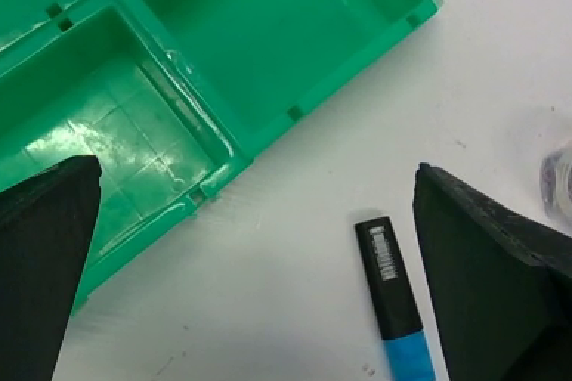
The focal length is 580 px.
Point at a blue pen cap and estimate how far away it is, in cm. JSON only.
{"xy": [410, 358], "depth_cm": 35.2}
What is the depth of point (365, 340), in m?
0.365
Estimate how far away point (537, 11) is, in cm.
42.5
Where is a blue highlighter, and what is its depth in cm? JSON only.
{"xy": [389, 287], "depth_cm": 35.9}
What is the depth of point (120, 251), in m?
0.282
